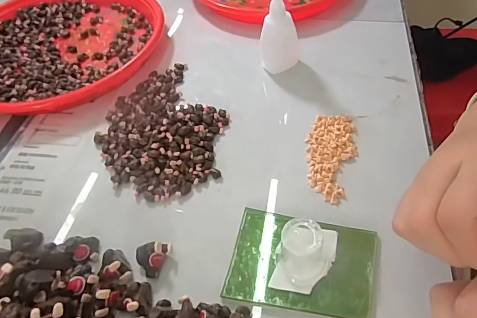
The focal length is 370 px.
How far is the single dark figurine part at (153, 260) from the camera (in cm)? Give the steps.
Opposite edges: (153, 241), (153, 279)
True span: about 2.7 cm
Apparent span = 279 - 241 = 38 px
Depth = focal length * true span / apparent span = 370 * 2.7 / 38 = 26.3 cm
